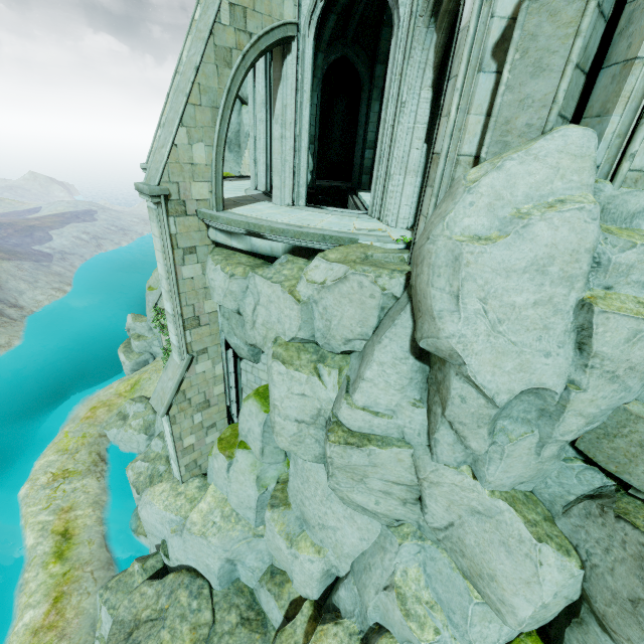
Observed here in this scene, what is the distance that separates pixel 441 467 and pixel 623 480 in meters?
2.13

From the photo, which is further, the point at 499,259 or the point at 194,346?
the point at 194,346

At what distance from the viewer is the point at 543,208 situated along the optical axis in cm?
328

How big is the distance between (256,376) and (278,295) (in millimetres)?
5171

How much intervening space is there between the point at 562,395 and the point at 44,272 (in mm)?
50150

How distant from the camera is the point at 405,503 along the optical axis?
241 inches

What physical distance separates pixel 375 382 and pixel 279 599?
8668mm

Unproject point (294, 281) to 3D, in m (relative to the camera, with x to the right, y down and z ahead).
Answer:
(-0.59, -0.87, 6.84)

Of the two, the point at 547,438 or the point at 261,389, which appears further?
the point at 261,389

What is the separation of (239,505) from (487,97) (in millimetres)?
11572

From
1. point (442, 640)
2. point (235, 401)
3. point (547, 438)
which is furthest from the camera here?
point (235, 401)

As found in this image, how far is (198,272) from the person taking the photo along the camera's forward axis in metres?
9.16

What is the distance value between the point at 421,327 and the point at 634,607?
12.2 feet

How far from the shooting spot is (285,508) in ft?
27.9

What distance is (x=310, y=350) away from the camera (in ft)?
22.3

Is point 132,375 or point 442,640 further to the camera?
point 132,375

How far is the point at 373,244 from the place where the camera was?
7152 millimetres

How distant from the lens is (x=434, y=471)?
4.93m

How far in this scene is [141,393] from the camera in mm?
22453

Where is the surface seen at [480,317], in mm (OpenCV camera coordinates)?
(1682, -48, 3418)

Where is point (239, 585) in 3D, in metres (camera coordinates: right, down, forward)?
(-2.62, 8.40, 10.28)

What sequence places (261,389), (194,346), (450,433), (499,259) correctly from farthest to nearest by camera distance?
1. (194,346)
2. (261,389)
3. (450,433)
4. (499,259)

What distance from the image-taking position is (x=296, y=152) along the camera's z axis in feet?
32.4
